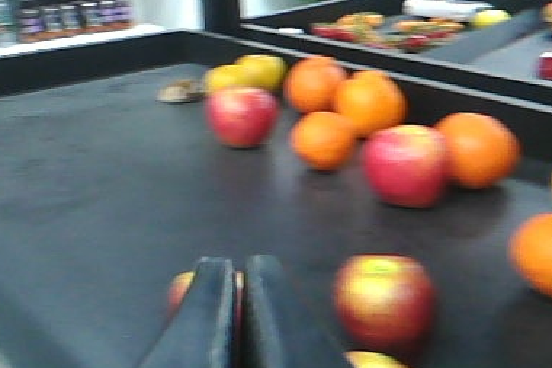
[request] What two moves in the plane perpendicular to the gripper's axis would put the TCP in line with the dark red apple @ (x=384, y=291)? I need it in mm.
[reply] 112 millimeters right, 227 millimeters down
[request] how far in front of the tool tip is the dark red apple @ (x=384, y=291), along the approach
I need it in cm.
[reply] 34.8 centimeters
